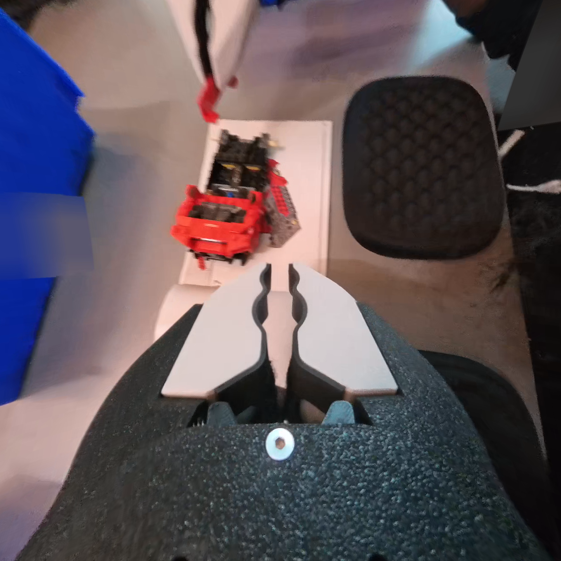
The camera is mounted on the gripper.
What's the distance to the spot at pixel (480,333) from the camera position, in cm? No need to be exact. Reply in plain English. Depth: 18 centimeters.
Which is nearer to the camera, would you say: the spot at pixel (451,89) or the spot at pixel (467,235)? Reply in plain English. I'd say the spot at pixel (467,235).
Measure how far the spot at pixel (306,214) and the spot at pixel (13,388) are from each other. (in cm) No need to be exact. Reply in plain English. Roughly 28 centimeters in a straight line.
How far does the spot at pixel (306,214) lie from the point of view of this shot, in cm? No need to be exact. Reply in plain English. Somewhere near 22 centimeters.
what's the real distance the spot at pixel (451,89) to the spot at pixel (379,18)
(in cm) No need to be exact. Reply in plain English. They're about 15 centimeters apart.
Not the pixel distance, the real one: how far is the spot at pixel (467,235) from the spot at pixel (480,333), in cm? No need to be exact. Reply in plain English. approx 8 centimeters
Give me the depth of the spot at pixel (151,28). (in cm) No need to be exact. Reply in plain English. About 30 centimeters.
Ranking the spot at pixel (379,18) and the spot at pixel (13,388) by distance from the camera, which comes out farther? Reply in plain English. The spot at pixel (379,18) lies farther out.
